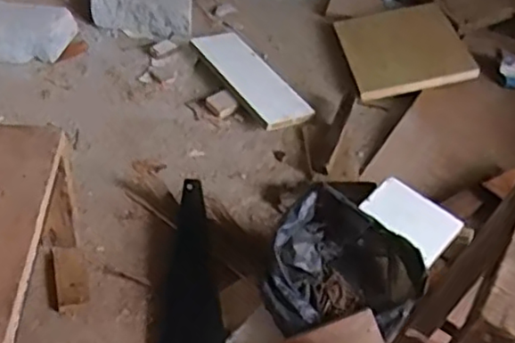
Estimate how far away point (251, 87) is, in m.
1.149
